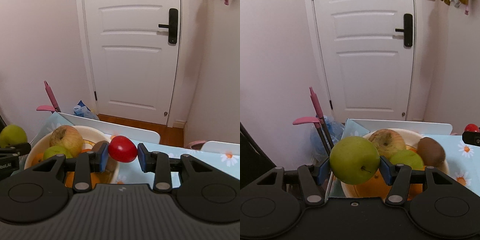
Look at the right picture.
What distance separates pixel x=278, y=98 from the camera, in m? 0.670m
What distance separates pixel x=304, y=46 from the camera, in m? 0.872m
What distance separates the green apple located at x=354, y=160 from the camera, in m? 0.122m
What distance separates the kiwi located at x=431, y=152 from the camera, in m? 0.217m
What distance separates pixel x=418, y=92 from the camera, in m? 1.159m
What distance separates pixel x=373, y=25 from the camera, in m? 0.850m
